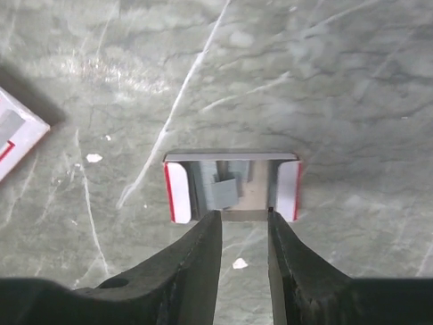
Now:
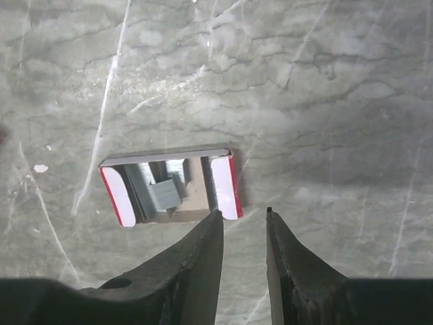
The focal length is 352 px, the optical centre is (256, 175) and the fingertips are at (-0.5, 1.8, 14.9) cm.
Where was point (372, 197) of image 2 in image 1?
[415, 208]
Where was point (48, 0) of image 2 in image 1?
out of view
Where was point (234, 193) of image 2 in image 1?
[296, 196]
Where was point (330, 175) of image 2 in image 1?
[383, 185]
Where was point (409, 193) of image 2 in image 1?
out of view
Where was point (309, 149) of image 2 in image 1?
[369, 160]
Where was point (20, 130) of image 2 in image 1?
[80, 117]
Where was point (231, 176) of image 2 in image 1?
[296, 180]
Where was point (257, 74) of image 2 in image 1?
[337, 86]
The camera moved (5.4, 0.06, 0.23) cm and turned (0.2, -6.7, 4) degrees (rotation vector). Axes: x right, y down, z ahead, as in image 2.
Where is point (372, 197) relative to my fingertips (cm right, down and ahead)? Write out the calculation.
Same point in image 1: (415, 208)
Lens distortion: small
Corrected for the turn = (415, 208) rotated by (-0.2, 6.7, -4) degrees = (470, 198)
Disparity in x = 470 - 372 = 98 px
Pixels from centre = 470 - 256 = 214 px
Depth = (focal length × move right - pixels from centre × move ahead) / disparity = (352 × 5.4 - 214 × 0.23) / 98 = (1900.8 - 49.22) / 98 = 1851.58 / 98 = 18.9 cm
Right of the camera = (x - centre x) × depth / focal length = (372 - 256) × 18.9 / 352 = 6.2 cm
Down from the camera = (y - centre y) × depth / focal length = (197 - 175) × 18.9 / 352 = 1.2 cm
Offset = (right, down, depth) - fingertips = (6.2, 1.2, 18.9) - (-0.5, 1.8, 14.9) = (6.7, -0.6, 4.0) cm
Between the fingers? no
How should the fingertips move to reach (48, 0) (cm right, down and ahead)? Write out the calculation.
Same point in image 1: out of view, so can't triangulate
Estimated depth ≈ 14.9 cm
Right of the camera = (x - centre x) × depth / focal length = (48 - 256) × 14.9 / 352 = -8.8 cm
Down from the camera = (y - centre y) × depth / focal length = (0 - 175) × 14.9 / 352 = -7.4 cm
Offset = (right, down, depth) - fingertips = (-8.8, -7.4, 14.9) - (-0.5, 1.8, 14.9) = (-8.3, -9.2, 0.0) cm
Between the fingers? no
